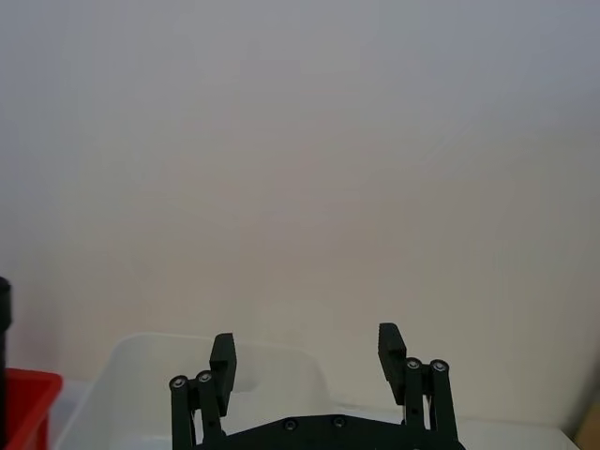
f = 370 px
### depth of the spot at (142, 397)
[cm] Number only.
36.6

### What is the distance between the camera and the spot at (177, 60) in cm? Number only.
35.0

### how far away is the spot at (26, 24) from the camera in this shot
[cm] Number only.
33.2

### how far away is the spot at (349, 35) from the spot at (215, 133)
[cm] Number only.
16.1

